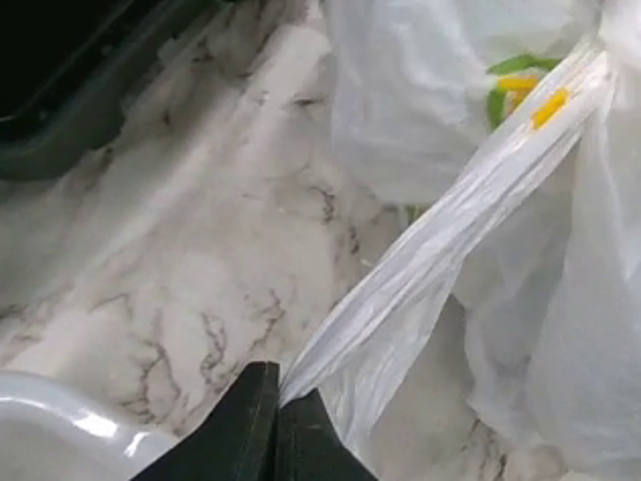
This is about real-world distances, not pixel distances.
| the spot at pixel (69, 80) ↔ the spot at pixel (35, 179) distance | 8.1 cm |
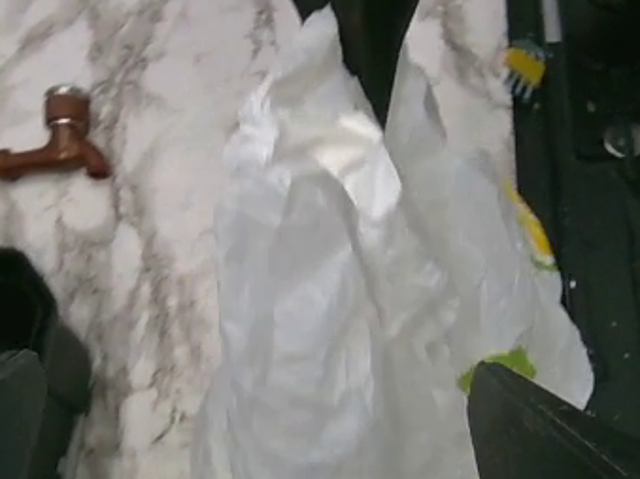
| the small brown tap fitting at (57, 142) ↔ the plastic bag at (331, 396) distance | 48.1 cm |
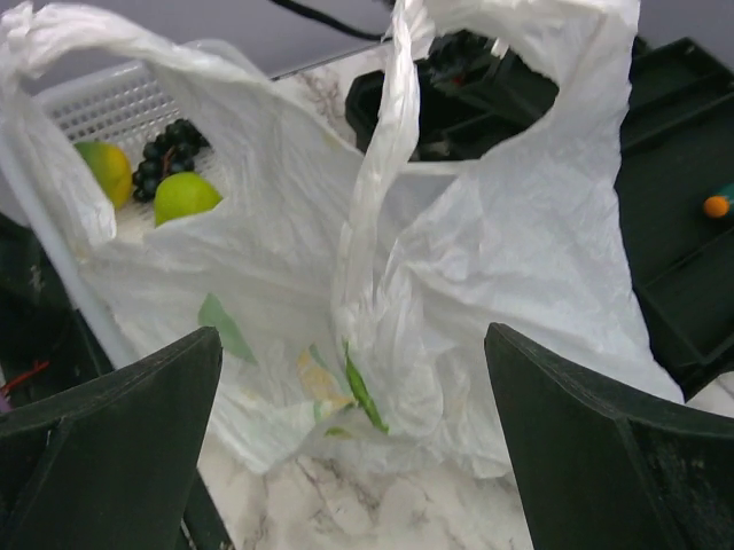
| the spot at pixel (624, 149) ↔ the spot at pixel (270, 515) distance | 42.2 cm |
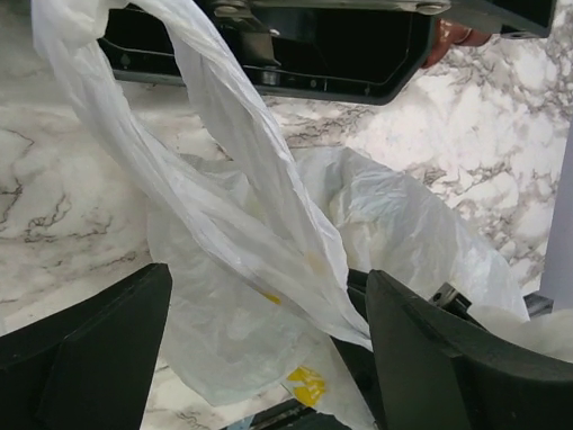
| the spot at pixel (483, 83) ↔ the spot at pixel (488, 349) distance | 49.0 cm |
